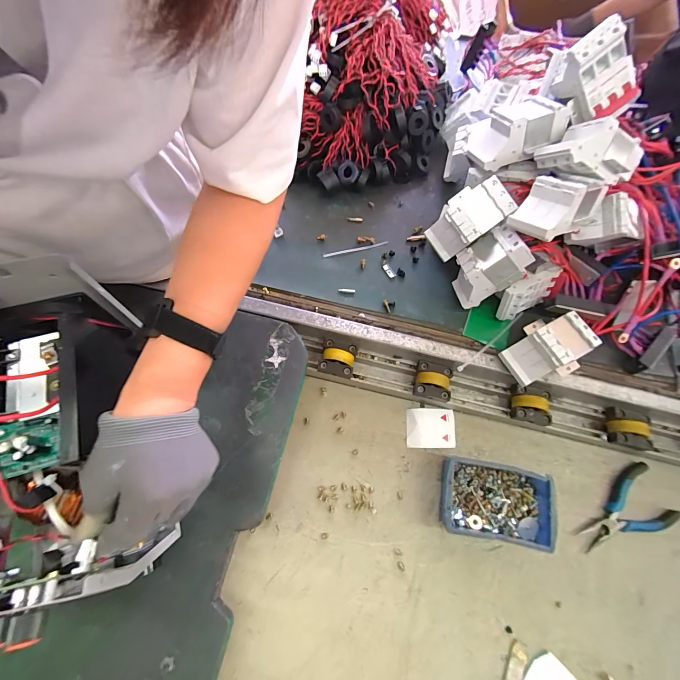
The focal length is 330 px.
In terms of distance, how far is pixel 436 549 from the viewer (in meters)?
0.46

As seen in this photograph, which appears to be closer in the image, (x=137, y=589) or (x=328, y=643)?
(x=137, y=589)

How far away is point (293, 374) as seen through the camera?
44.5cm

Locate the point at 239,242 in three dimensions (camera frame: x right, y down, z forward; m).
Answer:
(-0.090, -0.086, 0.292)

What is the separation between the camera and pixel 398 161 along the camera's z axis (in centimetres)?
55.4

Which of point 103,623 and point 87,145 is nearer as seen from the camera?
point 87,145

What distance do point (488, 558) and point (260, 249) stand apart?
0.50 metres

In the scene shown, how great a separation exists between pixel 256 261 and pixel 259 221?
36mm

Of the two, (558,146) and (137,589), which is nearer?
(137,589)

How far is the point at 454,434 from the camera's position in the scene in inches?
19.97

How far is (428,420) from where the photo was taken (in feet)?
1.67

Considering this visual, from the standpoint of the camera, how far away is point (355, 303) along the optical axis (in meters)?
0.50

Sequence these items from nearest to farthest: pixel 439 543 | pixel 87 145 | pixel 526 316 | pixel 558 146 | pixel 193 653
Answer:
pixel 87 145, pixel 193 653, pixel 558 146, pixel 439 543, pixel 526 316

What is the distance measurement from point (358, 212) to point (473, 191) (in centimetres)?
19.3

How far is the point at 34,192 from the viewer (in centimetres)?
30.4

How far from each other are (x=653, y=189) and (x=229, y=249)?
579 mm

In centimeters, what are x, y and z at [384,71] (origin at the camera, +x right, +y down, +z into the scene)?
(6.6, -39.7, 48.8)

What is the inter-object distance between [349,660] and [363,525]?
147 mm

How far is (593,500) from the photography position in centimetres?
48.6

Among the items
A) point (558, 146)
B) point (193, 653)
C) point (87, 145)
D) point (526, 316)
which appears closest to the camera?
point (87, 145)

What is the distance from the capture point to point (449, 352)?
0.47m

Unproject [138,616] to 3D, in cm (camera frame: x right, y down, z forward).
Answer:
(-21.1, 28.9, 34.5)

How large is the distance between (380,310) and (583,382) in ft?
0.99
